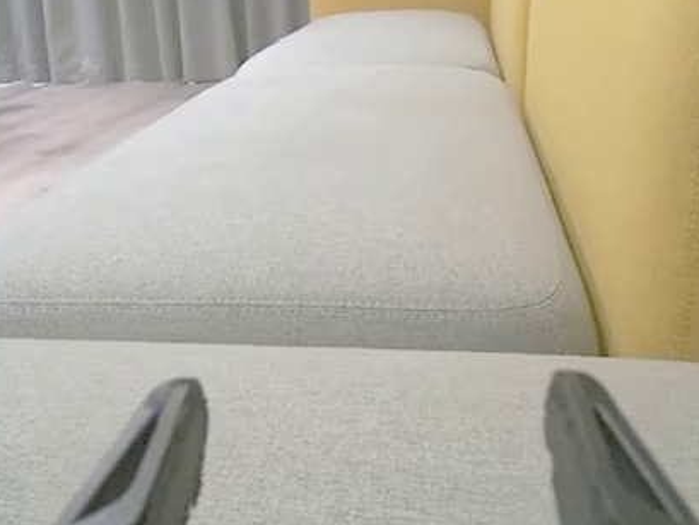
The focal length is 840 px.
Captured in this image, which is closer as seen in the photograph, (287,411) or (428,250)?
(287,411)

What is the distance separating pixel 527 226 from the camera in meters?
0.75

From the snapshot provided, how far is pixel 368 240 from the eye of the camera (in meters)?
0.68

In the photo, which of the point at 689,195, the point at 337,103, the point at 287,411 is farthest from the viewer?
the point at 337,103

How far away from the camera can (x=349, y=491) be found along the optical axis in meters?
0.32

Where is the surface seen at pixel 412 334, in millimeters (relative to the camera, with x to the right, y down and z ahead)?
(46, 53, 613)

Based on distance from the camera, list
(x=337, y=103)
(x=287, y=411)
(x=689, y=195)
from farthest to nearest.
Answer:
1. (x=337, y=103)
2. (x=689, y=195)
3. (x=287, y=411)

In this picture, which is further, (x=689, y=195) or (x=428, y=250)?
(x=428, y=250)

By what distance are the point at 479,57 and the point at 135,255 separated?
4.255 feet

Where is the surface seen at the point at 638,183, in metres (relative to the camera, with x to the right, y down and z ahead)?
(0.205, -0.055, 0.601)

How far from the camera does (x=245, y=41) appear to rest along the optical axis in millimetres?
3792

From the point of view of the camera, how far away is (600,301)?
70.5cm

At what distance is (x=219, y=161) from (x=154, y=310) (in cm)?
27.1

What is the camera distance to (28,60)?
392.3 centimetres

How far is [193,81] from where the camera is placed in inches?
152.08

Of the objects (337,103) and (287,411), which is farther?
(337,103)

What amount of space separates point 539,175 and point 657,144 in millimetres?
388

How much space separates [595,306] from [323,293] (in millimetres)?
246

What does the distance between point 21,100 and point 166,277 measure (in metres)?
3.24

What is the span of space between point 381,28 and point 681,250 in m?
1.77

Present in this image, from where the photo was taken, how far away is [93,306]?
64.6 cm

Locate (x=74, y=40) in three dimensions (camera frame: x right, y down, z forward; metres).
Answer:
(-1.227, -0.986, 3.873)

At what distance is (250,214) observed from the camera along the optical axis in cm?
72.8
